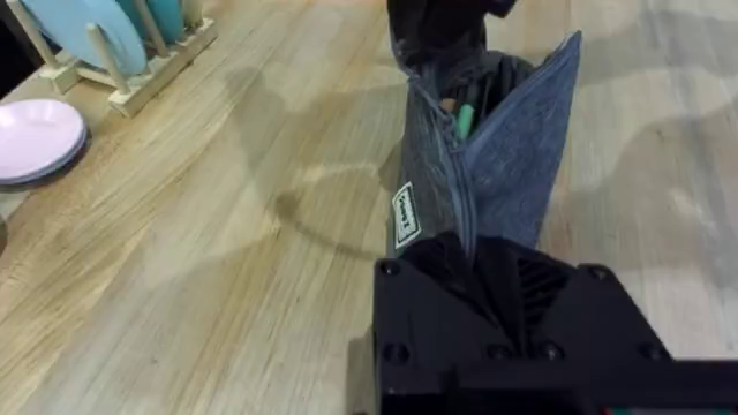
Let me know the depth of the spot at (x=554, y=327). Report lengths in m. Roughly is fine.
0.11 m

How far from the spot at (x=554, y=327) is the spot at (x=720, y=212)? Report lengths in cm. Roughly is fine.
29 cm

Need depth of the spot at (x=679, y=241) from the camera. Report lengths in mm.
291 mm

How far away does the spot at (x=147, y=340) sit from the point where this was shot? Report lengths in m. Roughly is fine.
0.23 m

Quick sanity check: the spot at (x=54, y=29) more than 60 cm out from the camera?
no

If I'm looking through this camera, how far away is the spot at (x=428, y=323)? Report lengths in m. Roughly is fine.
0.12 m

